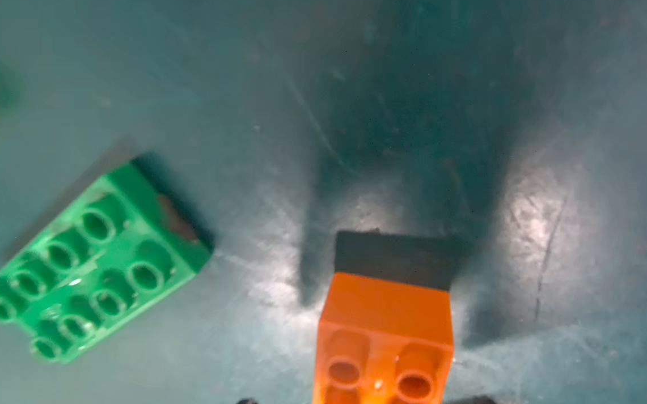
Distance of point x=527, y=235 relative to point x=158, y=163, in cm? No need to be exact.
roughly 10 centimetres
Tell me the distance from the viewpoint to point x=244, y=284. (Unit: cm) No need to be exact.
roughly 12 centimetres
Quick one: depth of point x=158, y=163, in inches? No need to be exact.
roughly 4 inches
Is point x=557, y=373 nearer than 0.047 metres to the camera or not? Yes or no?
no
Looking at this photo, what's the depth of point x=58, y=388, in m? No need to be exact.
roughly 0.15 metres
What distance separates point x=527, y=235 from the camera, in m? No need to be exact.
roughly 0.09 metres
